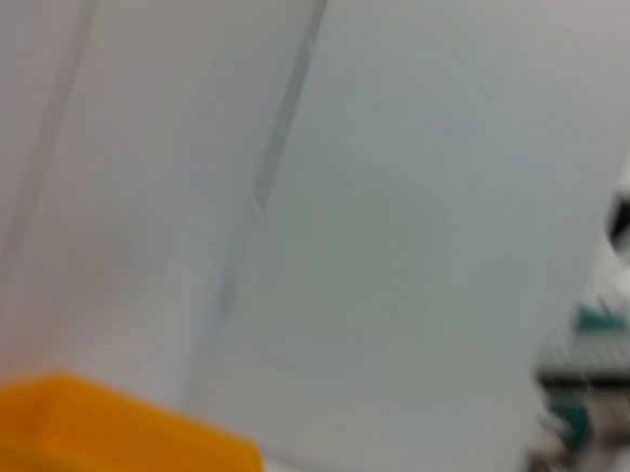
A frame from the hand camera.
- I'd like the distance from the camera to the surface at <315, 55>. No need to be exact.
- Maybe 82 cm.
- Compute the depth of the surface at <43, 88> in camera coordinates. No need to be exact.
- I'd estimate 45 cm.
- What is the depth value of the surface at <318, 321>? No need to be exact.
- Approximately 81 cm.
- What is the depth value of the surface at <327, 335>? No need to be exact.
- It's 81 cm away.
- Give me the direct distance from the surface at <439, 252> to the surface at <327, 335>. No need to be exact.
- I get 17 cm.
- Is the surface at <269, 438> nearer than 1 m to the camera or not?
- Yes.
